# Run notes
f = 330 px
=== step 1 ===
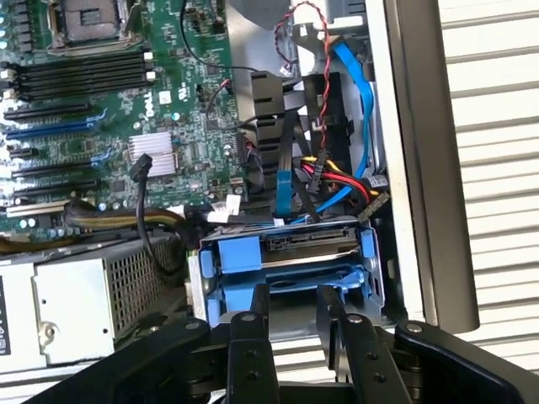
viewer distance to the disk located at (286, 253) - 22.1 centimetres.
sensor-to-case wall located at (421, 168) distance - 19.9 centimetres.
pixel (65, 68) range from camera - 35.5 centimetres.
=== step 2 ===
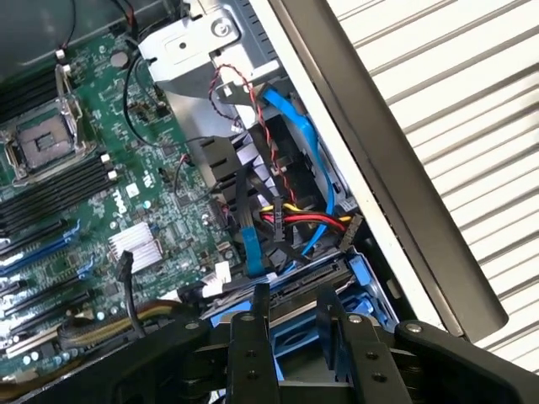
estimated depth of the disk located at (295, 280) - 21.3 centimetres.
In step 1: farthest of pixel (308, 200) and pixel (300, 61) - Pixel (300, 61).
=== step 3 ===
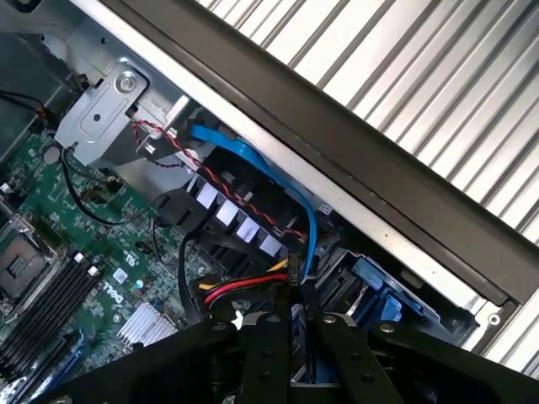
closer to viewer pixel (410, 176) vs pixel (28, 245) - Pixel (410, 176).
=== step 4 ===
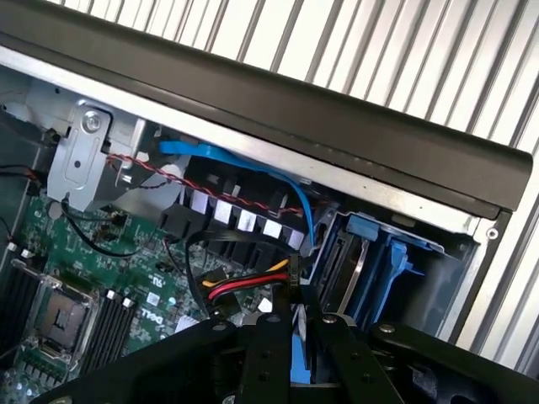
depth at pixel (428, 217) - 16.0 centimetres.
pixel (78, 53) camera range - 19.8 centimetres.
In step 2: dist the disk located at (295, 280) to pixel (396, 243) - 6.6 centimetres.
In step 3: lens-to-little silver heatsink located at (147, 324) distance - 32.4 centimetres.
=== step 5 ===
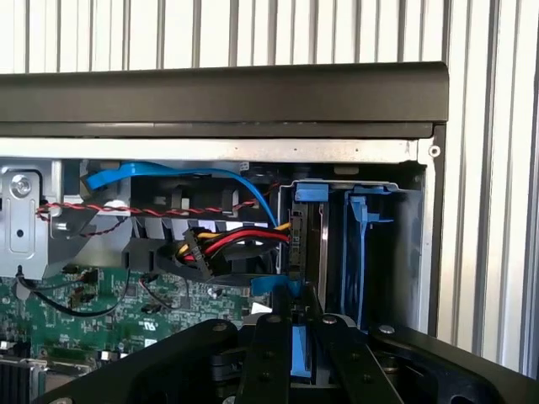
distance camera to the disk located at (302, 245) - 17.6 centimetres.
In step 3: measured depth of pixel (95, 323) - 33.9 centimetres.
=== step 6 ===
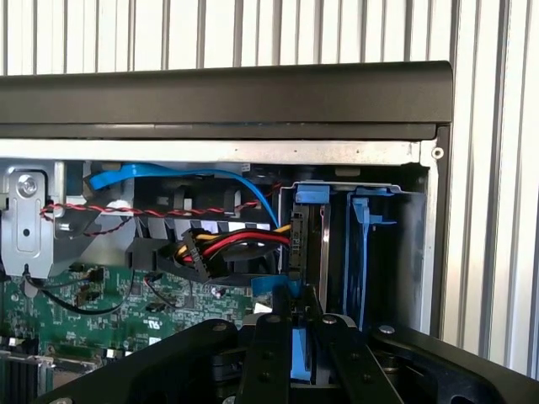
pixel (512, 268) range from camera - 30.0 centimetres.
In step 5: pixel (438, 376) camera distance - 8.3 centimetres.
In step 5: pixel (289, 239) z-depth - 16.6 centimetres.
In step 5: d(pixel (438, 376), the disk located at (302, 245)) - 9.8 centimetres.
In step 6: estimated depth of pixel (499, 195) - 30.0 centimetres.
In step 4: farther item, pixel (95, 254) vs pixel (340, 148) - Pixel (95, 254).
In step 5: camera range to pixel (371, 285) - 21.4 centimetres.
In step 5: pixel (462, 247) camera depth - 31.2 centimetres.
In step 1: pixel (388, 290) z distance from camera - 21.7 centimetres.
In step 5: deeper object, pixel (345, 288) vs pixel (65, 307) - Pixel (65, 307).
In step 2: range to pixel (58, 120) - 37.5 centimetres.
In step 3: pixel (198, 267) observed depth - 33.1 centimetres.
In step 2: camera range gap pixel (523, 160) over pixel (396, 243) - 17.2 centimetres.
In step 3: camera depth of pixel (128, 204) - 34.8 centimetres.
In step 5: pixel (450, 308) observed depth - 31.4 centimetres.
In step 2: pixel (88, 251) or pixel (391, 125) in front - Pixel (391, 125).
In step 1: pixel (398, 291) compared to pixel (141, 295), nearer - Pixel (398, 291).
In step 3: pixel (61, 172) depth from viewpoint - 36.2 centimetres.
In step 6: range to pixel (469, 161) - 30.4 centimetres.
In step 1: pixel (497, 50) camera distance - 37.2 centimetres.
